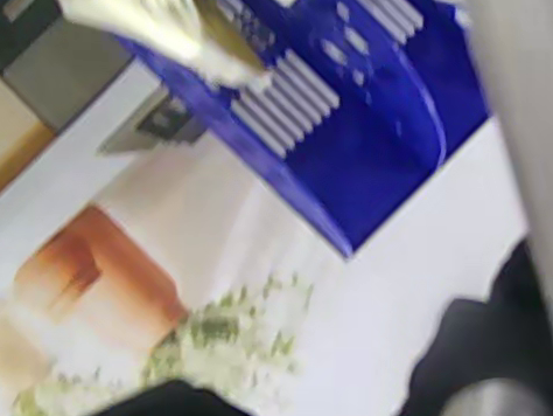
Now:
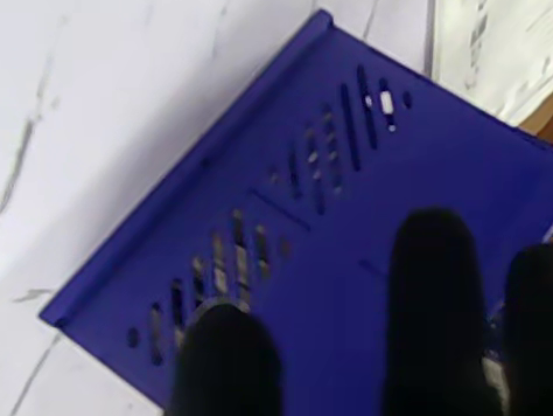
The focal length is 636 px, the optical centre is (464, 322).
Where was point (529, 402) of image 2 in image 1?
moved
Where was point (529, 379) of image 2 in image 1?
moved
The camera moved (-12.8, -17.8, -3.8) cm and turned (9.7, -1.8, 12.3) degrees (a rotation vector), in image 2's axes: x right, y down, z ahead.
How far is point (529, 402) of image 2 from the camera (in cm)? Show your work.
In image 1: it moved, so can't triangulate
Depth by eye ≈ 11.0 cm
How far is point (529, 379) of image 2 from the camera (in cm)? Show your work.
In image 1: it moved, so can't triangulate
Depth by eye ≈ 11.3 cm
